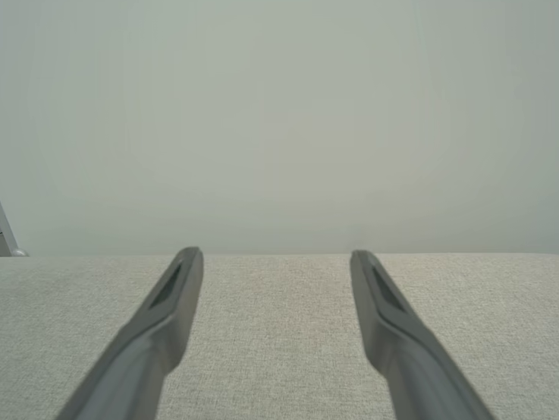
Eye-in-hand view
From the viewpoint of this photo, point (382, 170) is 0.648 m away.
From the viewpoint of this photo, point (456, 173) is 0.635 m away.
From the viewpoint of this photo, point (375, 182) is 0.659 m away.
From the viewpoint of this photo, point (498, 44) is 0.556 m away.
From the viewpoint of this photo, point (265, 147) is 0.660 m away.
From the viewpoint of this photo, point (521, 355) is 0.302 m away.
